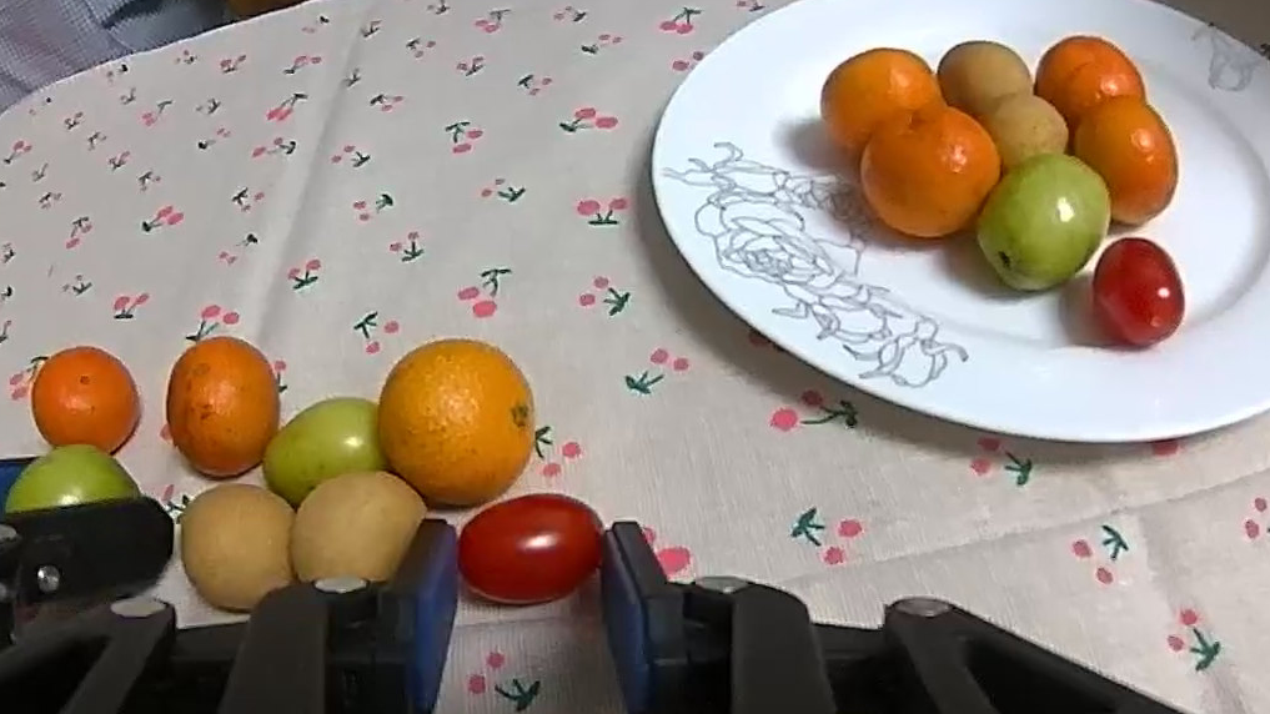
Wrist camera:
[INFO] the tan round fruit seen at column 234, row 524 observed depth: 0.18 meters
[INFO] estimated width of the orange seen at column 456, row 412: 0.03 meters
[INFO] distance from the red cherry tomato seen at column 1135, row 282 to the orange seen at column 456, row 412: 0.14 meters
